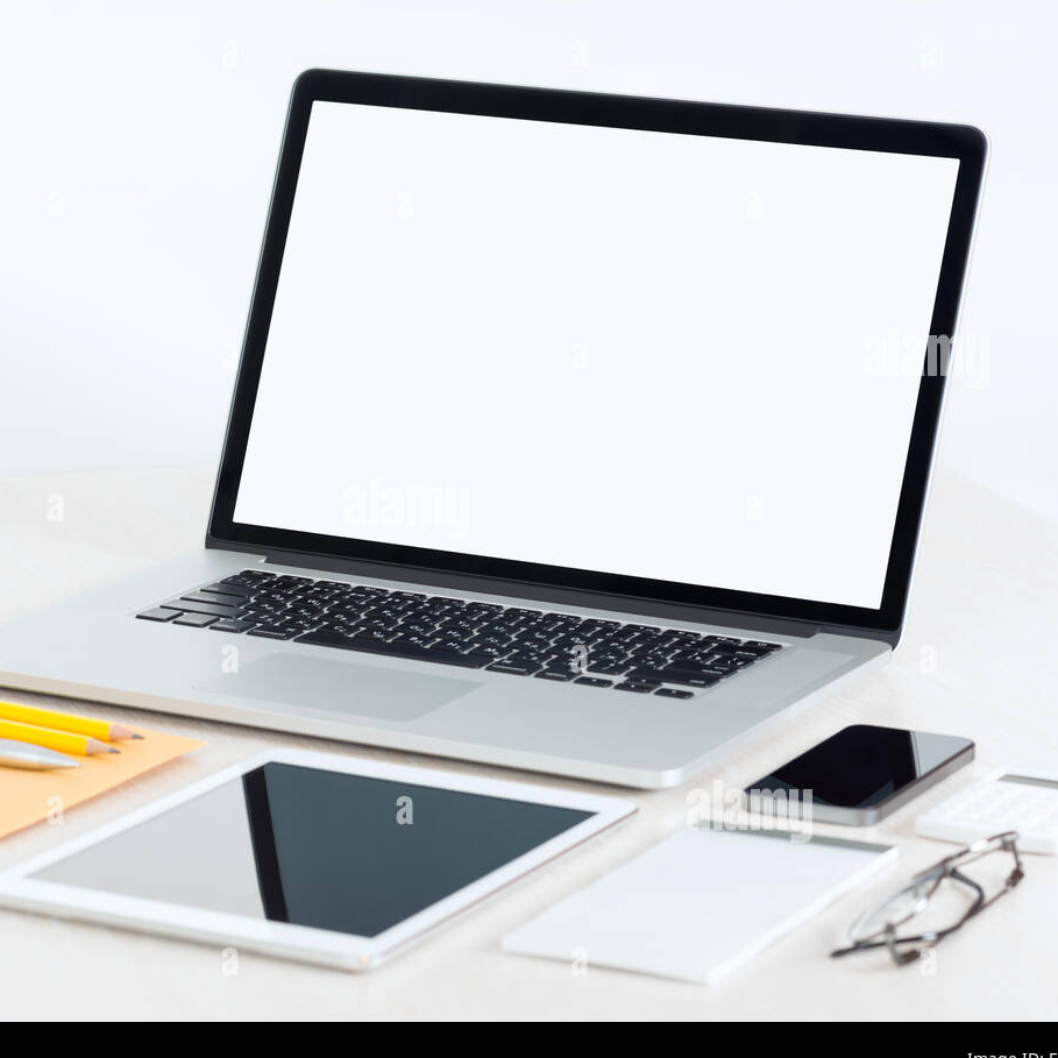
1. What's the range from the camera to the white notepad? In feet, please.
The white notepad sits about 3.6 feet away.
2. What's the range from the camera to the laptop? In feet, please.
The laptop sits about 5.0 feet away.
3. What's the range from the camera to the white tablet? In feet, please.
The white tablet sits about 3.8 feet away.
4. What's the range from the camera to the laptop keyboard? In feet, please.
The laptop keyboard sits about 4.6 feet away.
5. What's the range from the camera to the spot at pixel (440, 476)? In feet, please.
The spot at pixel (440, 476) sits about 5.0 feet away.
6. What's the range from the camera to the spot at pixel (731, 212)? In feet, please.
The spot at pixel (731, 212) sits about 4.9 feet away.
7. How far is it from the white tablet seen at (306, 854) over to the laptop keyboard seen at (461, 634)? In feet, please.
My estimate is 0.9 feet.
